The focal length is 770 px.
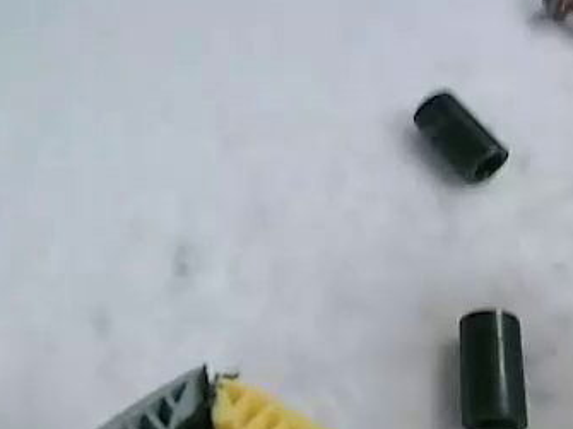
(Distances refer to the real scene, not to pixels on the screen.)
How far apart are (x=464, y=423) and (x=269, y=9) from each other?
197mm

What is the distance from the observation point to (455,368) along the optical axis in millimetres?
236

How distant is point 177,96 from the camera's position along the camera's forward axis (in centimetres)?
30.8

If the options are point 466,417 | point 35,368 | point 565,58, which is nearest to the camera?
point 466,417

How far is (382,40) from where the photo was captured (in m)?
0.319

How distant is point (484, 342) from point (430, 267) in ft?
0.132

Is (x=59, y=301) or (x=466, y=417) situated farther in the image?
(x=59, y=301)

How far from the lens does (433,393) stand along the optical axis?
23.1 centimetres

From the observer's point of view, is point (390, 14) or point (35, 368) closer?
point (35, 368)

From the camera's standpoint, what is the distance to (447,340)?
0.792 ft

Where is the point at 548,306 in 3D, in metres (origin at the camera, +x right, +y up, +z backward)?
(0.082, -0.029, -0.246)

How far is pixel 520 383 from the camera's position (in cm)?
21.8

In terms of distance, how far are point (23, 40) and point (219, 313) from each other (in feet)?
0.537

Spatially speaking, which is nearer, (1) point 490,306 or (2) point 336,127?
(1) point 490,306

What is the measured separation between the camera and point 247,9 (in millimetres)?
336

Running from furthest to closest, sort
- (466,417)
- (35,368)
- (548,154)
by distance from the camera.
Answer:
(548,154)
(35,368)
(466,417)

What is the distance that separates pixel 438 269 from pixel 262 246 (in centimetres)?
5.9

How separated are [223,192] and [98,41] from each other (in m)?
0.101

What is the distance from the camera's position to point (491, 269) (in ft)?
0.836

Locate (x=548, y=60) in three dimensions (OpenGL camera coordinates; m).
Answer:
(0.101, 0.059, -0.307)

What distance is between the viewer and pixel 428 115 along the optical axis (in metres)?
0.279

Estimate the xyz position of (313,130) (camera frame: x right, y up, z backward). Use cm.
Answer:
(1.0, 3.2, -29.4)

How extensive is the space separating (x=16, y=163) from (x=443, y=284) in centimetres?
16.5
